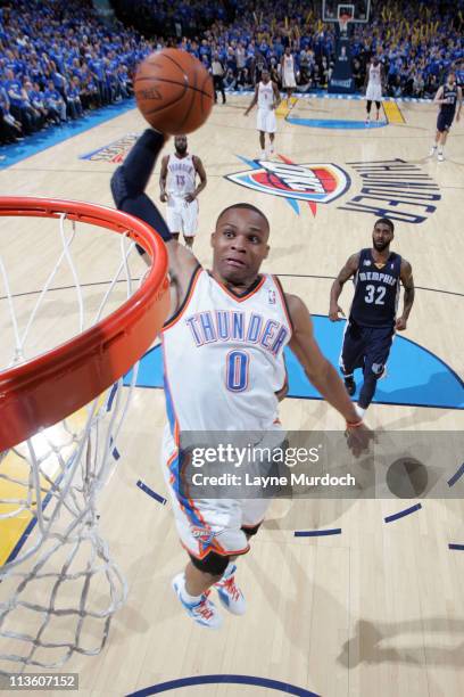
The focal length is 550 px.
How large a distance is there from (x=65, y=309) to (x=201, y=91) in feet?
11.0

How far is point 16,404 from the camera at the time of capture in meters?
1.27

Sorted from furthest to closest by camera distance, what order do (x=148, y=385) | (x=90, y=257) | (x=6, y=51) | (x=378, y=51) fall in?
1. (x=378, y=51)
2. (x=6, y=51)
3. (x=90, y=257)
4. (x=148, y=385)

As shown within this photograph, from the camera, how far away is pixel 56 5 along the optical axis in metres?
20.0

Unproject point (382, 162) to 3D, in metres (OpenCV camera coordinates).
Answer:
(2.89, -3.57, 10.55)

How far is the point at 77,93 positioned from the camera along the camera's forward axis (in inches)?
579

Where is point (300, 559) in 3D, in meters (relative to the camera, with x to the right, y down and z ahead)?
(0.37, 1.14, 2.97)

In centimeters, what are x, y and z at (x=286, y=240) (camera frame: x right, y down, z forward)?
(69, -137, 701)

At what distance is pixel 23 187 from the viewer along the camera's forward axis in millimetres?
8883

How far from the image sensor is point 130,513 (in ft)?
10.7

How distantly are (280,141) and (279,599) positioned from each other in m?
10.9

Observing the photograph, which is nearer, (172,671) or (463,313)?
(172,671)

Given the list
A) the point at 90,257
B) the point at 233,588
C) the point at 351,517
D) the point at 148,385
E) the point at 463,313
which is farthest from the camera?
the point at 90,257

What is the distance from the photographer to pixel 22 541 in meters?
3.05

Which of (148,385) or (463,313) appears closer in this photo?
(148,385)

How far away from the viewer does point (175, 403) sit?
209 centimetres

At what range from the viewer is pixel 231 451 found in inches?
84.5

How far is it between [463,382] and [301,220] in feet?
13.3

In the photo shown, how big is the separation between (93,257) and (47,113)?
8.66 metres

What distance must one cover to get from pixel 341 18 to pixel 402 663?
20885mm

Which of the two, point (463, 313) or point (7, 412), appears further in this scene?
point (463, 313)

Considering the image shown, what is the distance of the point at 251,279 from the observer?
85.1 inches

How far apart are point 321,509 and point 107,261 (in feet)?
13.7
